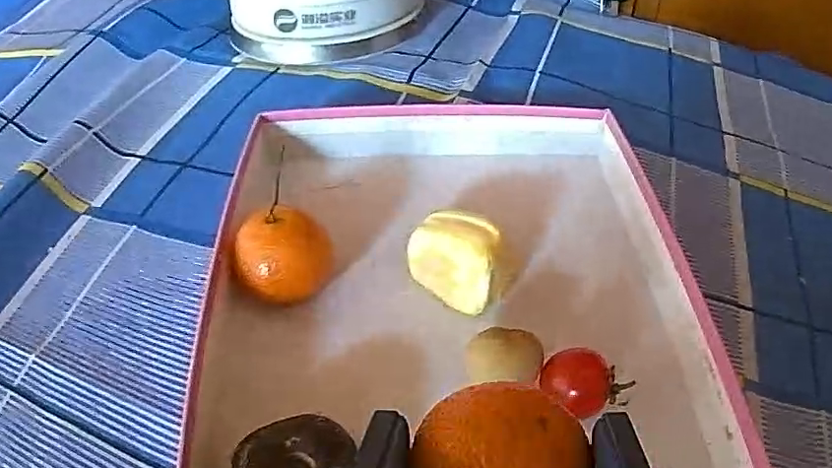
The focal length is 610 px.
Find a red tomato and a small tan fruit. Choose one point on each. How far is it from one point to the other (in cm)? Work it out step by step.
Red tomato: at (577, 382), depth ≈ 20.8 cm
Small tan fruit: at (505, 356), depth ≈ 21.1 cm
Gap in the image plane ≈ 2.7 cm
Depth gap = 21.1 - 20.8 = 0.3 cm
Distance = √(gap in the image plane² + depth gap²) = √(2.7² + 0.3²) = 2.7 cm
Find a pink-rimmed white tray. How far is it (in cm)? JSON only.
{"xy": [634, 288], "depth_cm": 27.0}
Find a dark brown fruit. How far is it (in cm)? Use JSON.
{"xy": [287, 466], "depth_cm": 17.1}
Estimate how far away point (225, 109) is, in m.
0.34
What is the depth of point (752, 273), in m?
0.30
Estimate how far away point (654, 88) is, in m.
0.41
